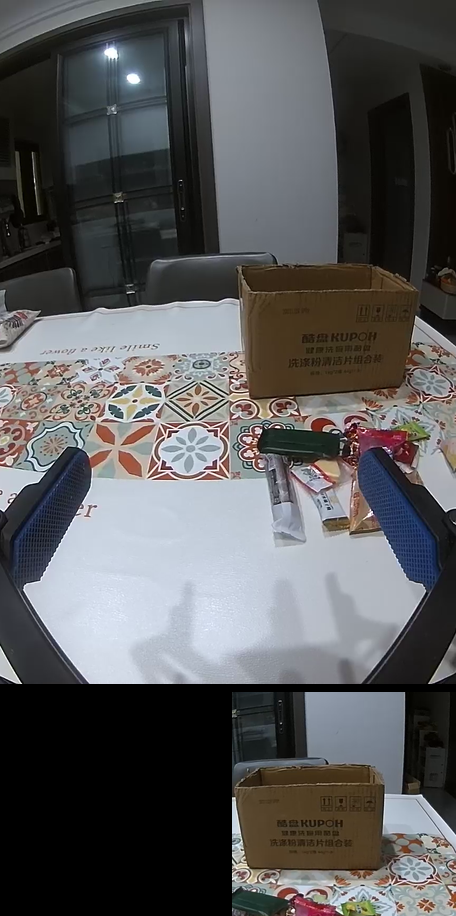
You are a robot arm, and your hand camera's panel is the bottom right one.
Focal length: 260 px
* **width (the open cardboard box located at <312, 821>):** 23 centimetres
* **the small green sweet located at <358, 910> depth value:** 34 centimetres
* **the dark green pouch located at <254, 904> vs the open cardboard box located at <312, 821> nearer:** the dark green pouch
